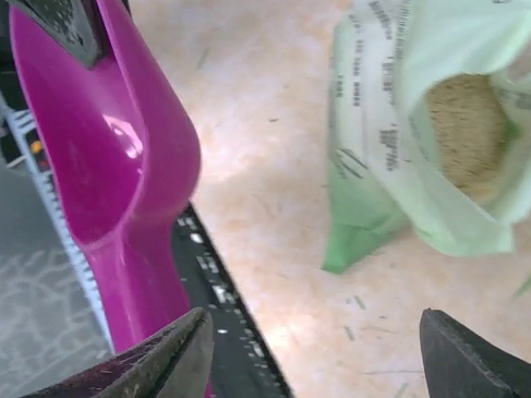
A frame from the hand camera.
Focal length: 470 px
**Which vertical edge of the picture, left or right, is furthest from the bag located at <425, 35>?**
left

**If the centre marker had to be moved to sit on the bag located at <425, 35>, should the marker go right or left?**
right

